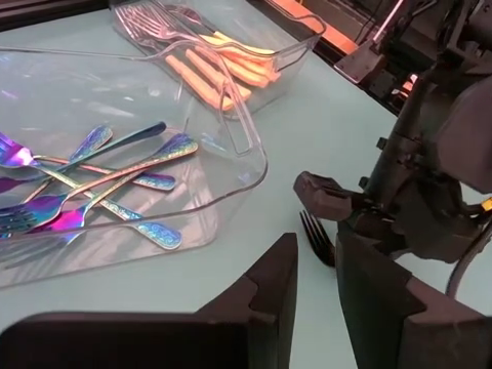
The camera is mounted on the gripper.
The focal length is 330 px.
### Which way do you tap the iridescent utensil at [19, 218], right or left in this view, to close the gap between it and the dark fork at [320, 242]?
Right.

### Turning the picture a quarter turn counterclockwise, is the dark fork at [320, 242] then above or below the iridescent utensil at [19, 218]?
Above.

